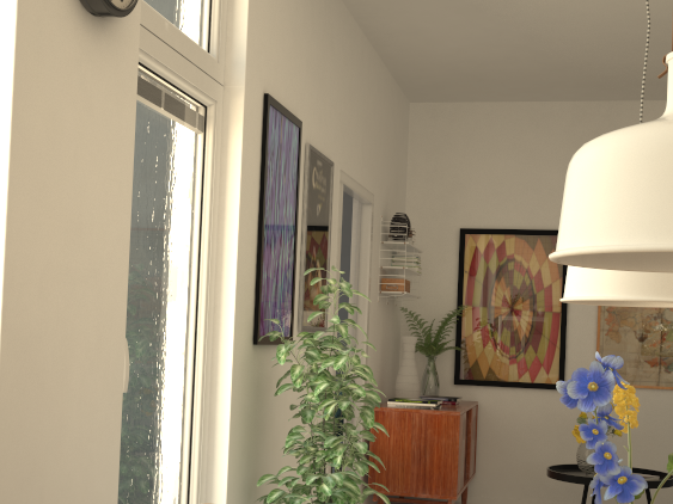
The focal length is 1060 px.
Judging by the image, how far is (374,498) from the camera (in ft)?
21.1

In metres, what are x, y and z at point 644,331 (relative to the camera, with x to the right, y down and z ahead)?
(2.15, 0.56, 7.39)

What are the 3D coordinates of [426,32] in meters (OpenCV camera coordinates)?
(0.51, -1.24, 6.11)

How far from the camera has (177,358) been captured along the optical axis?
3.70 meters

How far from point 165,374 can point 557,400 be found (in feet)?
14.7

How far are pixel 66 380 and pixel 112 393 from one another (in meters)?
0.28

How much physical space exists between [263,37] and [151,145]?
38.8 inches

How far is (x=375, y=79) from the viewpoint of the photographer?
21.6ft

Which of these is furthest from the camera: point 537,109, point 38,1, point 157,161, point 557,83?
point 537,109

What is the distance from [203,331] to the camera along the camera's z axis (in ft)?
12.7

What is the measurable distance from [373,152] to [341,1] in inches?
47.6

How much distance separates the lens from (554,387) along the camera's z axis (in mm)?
7474

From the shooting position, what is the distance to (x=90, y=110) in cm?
274

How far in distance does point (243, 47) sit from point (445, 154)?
3.96 meters

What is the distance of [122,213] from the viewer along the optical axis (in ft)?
9.67

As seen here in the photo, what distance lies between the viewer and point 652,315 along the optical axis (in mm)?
7383

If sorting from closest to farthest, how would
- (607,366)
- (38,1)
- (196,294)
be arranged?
(607,366), (38,1), (196,294)

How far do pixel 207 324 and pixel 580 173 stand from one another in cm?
313

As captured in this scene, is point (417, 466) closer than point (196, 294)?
No

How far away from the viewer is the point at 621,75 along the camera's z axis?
22.6ft

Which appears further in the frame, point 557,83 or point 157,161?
point 557,83

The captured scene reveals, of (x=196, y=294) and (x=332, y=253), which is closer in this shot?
(x=196, y=294)

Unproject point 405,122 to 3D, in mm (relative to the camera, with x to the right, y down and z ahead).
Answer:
(501, -936, 7744)
